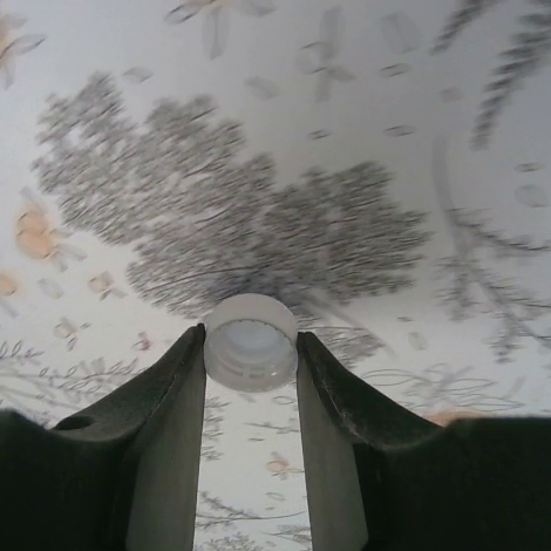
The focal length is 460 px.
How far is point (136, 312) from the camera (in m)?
0.166
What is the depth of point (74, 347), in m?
0.178
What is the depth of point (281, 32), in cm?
11.3
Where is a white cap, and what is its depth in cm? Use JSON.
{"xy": [251, 328], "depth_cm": 14.8}
